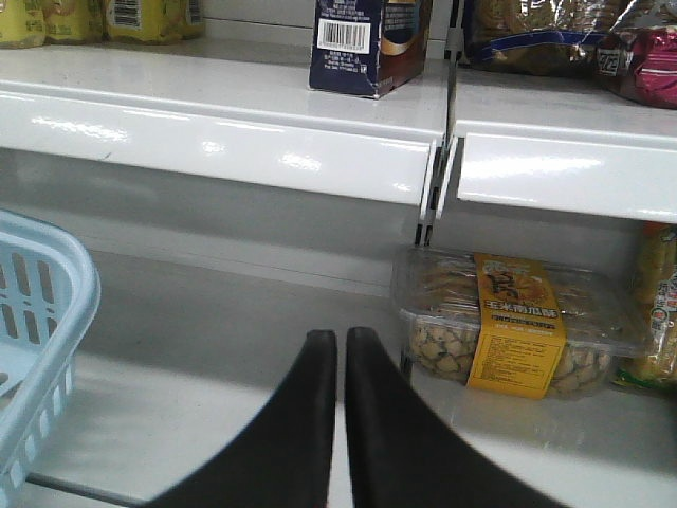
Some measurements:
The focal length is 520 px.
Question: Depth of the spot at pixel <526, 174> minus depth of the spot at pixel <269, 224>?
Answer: about -44.5 cm

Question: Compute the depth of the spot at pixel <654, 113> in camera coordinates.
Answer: about 27.7 cm

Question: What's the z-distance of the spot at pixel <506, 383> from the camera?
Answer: about 50.1 cm

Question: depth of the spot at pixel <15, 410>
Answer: about 26.9 cm

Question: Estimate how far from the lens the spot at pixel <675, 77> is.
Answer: about 27.9 cm

